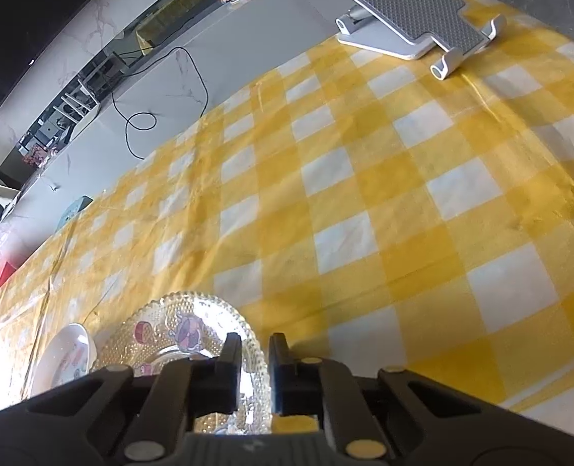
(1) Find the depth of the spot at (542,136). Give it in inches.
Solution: ~5.9 inches
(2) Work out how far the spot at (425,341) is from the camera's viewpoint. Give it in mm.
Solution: ~134 millimetres
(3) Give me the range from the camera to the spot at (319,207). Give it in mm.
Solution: ~207 millimetres
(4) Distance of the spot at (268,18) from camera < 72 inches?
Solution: yes
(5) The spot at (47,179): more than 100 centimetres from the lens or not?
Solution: yes
